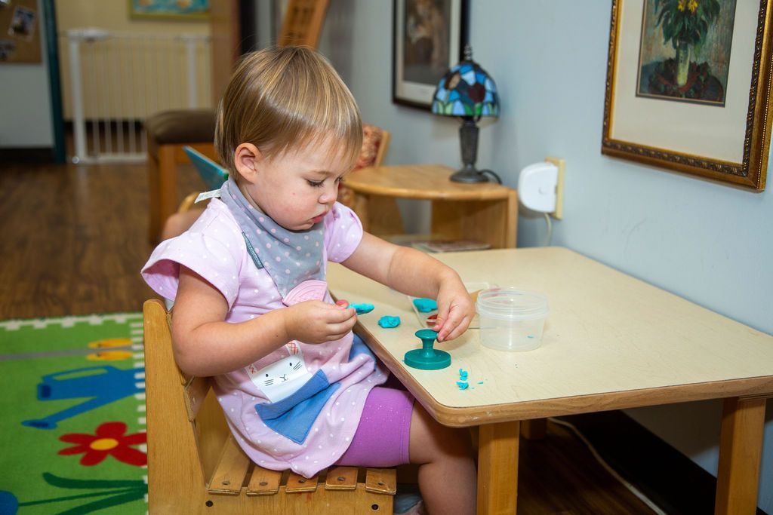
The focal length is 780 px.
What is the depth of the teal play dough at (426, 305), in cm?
124.6
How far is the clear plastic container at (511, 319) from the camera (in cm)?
109.3
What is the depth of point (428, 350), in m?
1.026
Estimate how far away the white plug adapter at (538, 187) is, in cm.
179.6
